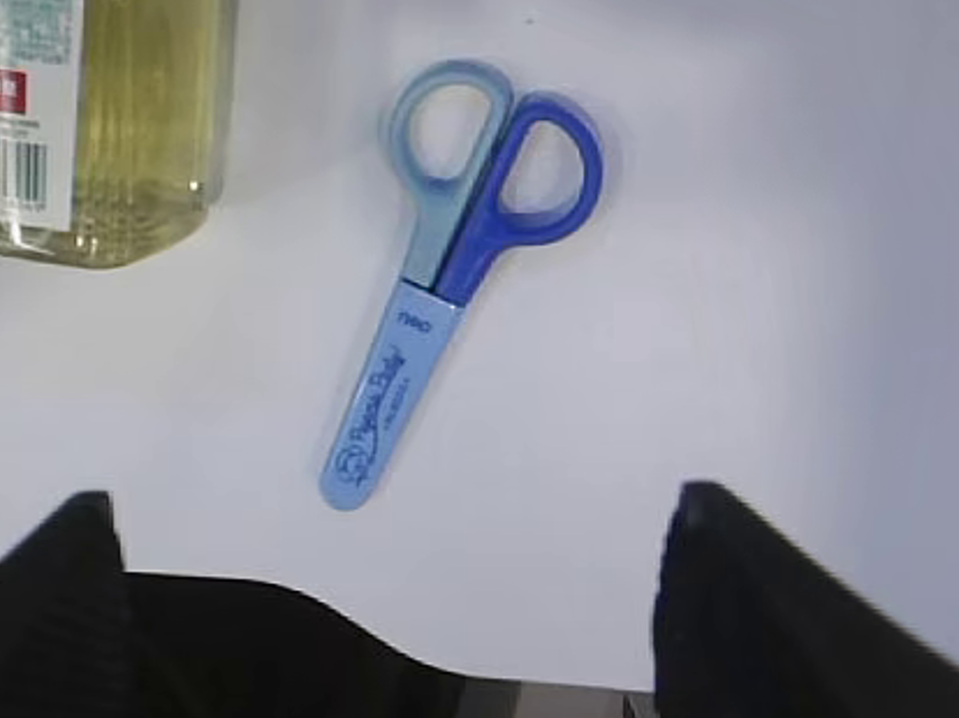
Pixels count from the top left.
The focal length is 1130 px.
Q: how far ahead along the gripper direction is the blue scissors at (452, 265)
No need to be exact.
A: 16 cm
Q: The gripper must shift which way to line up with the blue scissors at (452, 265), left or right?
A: Right
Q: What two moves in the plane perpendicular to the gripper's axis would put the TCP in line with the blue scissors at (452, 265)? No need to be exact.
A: Right: 2 cm, down: 4 cm
